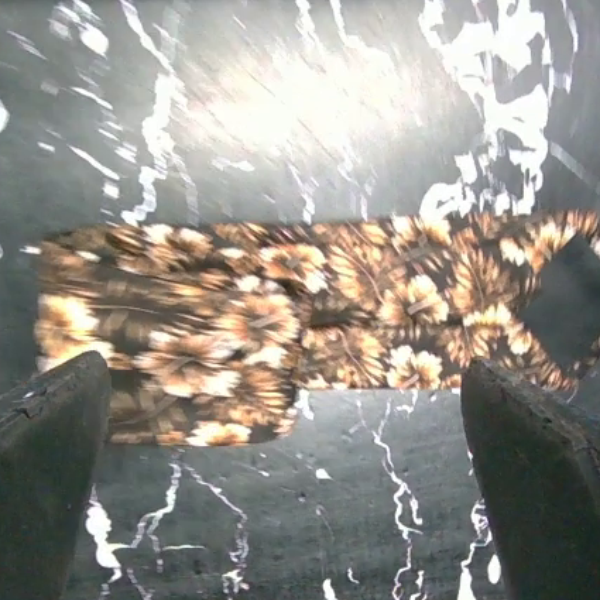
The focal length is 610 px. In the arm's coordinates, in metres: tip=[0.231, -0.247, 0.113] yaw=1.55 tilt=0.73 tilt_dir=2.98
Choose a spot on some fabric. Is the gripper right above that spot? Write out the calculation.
Fabric: pixel (239, 312)
Spot straight below the gripper: (263, 324)
Gap right in the picture ~ -0.008 m
Gap up in the picture ~ 0.004 m
Picture right, in the arm's axes = (cos(yaw), sin(yaw)) = (cos(1.55), sin(1.55)) = (0.021, 1.000)
Picture up, in the arm's axes = (-sin(yaw), cos(yaw)) = (-1.000, 0.021)
Move = gap right * picture right + gap up * picture up = -0.008 * (0.021, 1.000) + 0.004 * (-1.000, 0.021) = (-0.004, -0.008) m
Target = tip + move = (0.231, -0.247) + (-0.004, -0.008) = (0.227, -0.255) m
Length of the move = sqrt((-0.004)**2 + (-0.008)**2) = 0.009 m
Lined up (within 0.02 m)? 0.009 < 0.02, so yes
